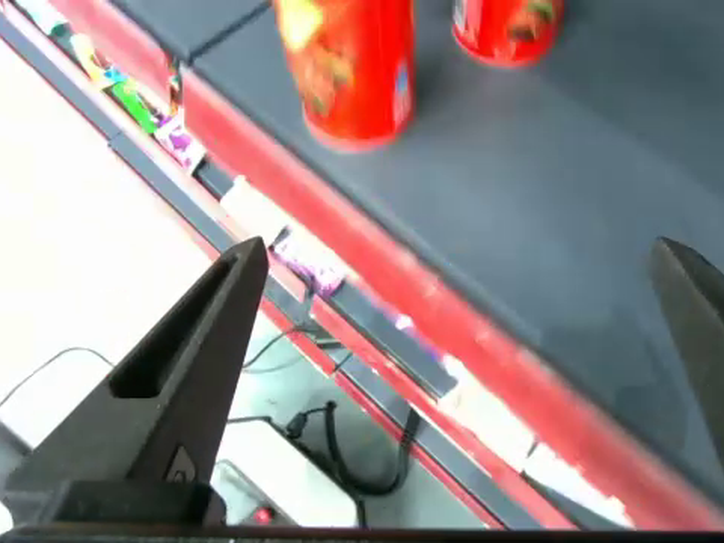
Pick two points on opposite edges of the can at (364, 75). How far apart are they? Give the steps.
Real size ≈ 6.2 cm
Edge pixels: (293, 75), (414, 75)
Apparent size = 414 - 293 = 121 px
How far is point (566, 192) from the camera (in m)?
0.275
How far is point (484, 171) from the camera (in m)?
0.281
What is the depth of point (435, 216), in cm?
26.8
